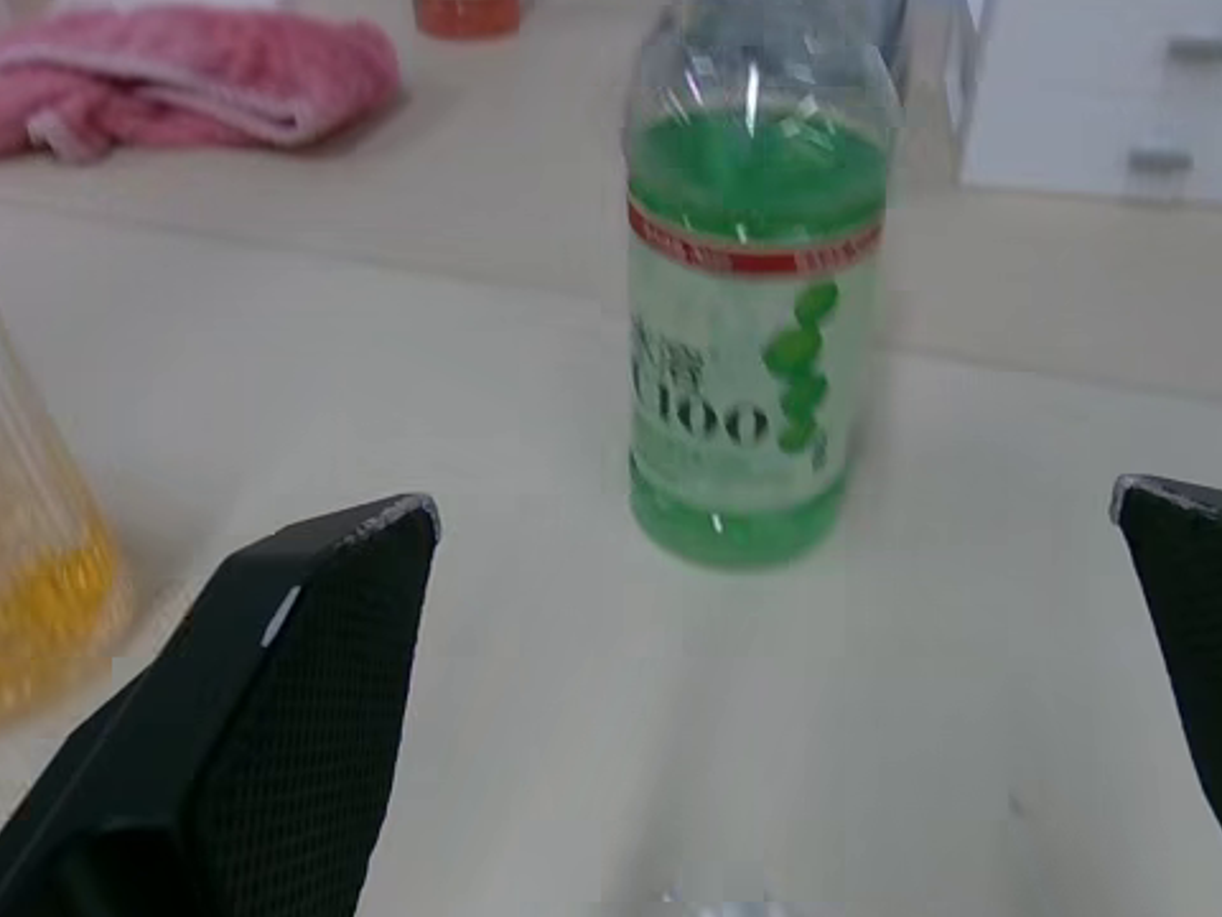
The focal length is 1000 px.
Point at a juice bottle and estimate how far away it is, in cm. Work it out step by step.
Position in the image: (759, 329)
Opposite edges: (627, 203), (887, 203)
Size in pixels = 887 - 627 = 260 px
Actual size ≈ 5.9 cm
Distance = focal length * actual size / size in pixels = 1000 * 5.9 / 260 = 22.7 cm
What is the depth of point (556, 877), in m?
0.213
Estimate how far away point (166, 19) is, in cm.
45.9
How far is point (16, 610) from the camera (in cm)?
22.7
